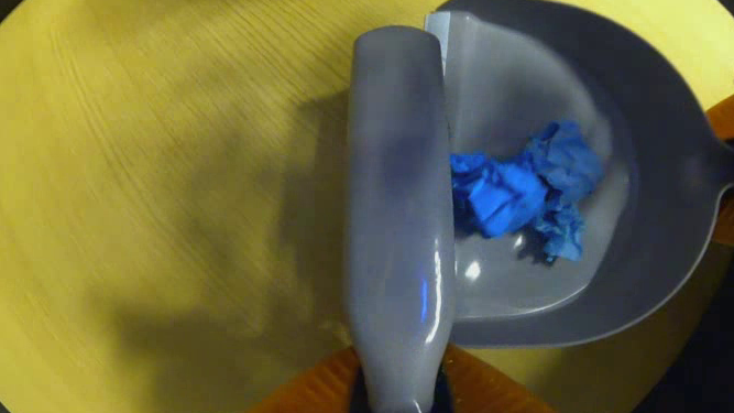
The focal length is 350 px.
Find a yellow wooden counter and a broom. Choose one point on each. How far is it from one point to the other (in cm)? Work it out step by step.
Yellow wooden counter: at (138, 204), depth ≈ 16.0 cm
Broom: at (400, 204), depth ≈ 11.9 cm
Gap across the image ≈ 15.0 cm
Depth gap = 16.0 - 11.9 = 4.1 cm
Straight-line distance = sqrt(gap across the image^2 + depth gap^2) = sqrt(15.0^2 + 4.1^2) = 15.6 cm
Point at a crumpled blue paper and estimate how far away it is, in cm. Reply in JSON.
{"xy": [523, 192], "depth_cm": 16.3}
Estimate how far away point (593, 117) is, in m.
0.19
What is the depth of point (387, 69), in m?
0.13
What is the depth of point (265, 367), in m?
0.16
